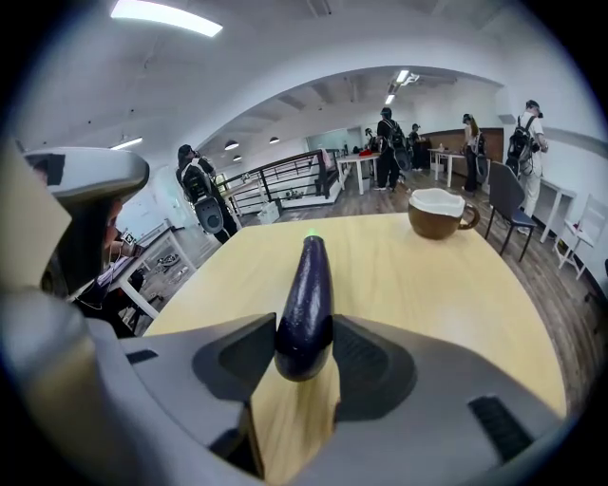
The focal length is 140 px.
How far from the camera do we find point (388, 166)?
2.445m

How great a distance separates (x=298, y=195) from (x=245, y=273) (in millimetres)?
3145

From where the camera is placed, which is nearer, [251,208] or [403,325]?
[403,325]

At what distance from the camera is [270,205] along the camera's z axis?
2.511m

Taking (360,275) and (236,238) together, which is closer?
(360,275)

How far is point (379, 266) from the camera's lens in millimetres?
190

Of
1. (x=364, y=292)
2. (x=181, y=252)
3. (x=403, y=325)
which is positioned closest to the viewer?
(x=403, y=325)

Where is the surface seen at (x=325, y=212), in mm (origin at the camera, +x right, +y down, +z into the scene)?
(336, -551, 2378)

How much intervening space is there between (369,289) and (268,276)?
0.154 metres

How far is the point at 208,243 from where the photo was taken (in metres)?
2.731

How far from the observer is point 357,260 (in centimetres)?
21.1

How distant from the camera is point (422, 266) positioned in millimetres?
167

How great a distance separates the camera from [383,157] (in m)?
2.366

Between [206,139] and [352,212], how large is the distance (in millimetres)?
3728

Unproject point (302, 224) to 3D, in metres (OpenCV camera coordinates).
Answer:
(-0.007, -0.050, 0.352)

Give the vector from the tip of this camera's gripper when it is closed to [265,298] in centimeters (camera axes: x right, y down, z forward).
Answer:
(-4.9, 2.3, 8.5)

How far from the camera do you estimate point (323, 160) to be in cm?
230.9

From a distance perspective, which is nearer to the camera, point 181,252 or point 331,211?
point 181,252

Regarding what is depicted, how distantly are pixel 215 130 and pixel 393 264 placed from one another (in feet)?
13.152

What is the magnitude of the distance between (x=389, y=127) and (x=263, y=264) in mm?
3149

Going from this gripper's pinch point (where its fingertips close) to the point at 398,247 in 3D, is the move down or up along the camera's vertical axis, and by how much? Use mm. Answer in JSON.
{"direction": "up", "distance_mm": 49}

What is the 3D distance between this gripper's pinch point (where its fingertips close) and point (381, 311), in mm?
97

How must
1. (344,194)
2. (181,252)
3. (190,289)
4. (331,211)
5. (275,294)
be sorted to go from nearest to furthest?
1. (275,294)
2. (190,289)
3. (181,252)
4. (331,211)
5. (344,194)

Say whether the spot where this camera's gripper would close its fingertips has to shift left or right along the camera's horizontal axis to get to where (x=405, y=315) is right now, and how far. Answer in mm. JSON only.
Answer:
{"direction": "right", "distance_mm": 112}

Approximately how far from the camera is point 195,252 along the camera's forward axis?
100.24 inches

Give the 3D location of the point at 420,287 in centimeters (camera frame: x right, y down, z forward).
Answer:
(14.0, 5.2, 14.4)

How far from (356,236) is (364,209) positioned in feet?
6.922
